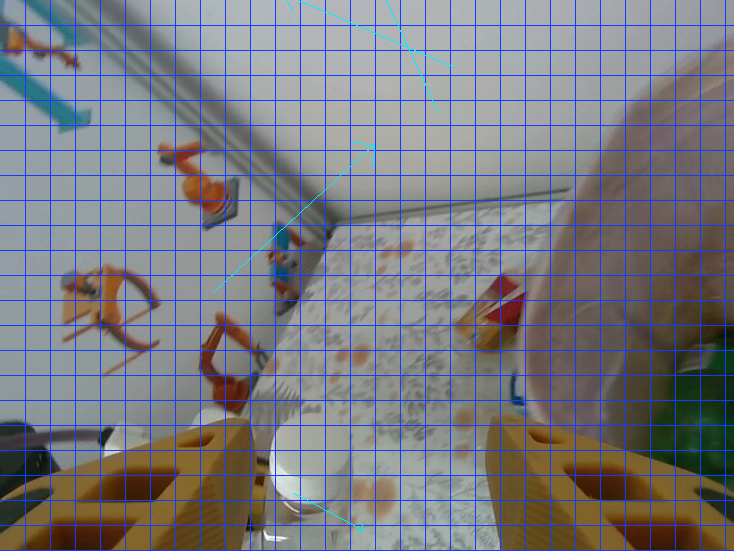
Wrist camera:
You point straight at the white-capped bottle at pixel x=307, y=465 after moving 0.029 meters left and 0.105 meters down.
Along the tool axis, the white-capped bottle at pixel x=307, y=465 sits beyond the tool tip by 0.084 meters.
